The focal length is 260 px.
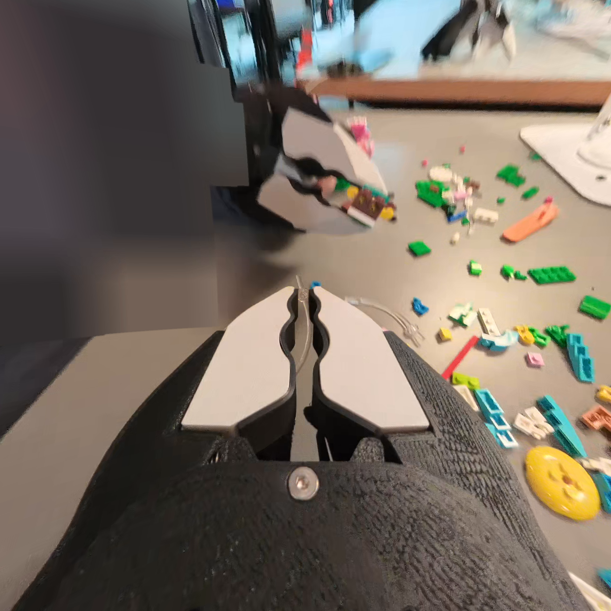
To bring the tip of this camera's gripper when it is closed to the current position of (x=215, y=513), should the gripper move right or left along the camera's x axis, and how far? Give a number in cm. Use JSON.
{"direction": "left", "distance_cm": 1.6}

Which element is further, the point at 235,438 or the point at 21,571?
the point at 21,571

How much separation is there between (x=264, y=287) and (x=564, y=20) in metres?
1.276

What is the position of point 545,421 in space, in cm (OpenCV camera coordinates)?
(14.3, 6.9, 15.3)

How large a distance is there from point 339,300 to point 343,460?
100 millimetres

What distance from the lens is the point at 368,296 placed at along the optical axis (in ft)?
0.738

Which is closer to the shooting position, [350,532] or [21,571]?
[350,532]

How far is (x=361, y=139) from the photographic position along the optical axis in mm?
295

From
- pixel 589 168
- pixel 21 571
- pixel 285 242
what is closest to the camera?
pixel 21 571

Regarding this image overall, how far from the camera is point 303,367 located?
18.6 centimetres

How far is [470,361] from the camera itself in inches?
7.18

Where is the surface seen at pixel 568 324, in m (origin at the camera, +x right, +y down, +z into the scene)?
(0.201, 0.014, 0.196)

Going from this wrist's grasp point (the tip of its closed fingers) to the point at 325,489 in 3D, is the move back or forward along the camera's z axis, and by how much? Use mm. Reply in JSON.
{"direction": "back", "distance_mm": 95}

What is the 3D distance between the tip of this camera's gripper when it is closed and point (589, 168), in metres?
0.440

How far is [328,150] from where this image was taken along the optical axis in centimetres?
16.5

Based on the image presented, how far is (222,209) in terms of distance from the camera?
32.3 cm

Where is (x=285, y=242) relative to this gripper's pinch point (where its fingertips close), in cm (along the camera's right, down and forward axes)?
(-2.2, -5.8, 13.3)

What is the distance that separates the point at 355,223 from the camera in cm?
16.6

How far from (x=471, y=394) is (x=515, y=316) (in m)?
0.084

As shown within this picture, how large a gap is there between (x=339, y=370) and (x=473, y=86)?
2.056 feet

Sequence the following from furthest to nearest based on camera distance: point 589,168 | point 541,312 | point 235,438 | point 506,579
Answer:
point 589,168, point 541,312, point 235,438, point 506,579

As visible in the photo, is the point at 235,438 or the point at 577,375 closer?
the point at 235,438

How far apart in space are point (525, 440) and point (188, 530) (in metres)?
0.187

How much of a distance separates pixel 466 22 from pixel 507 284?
60.8cm

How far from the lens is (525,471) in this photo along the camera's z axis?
0.464 feet

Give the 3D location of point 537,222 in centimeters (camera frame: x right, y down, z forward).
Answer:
(23.8, -8.5, 26.3)

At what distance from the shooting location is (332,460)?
0.493 feet
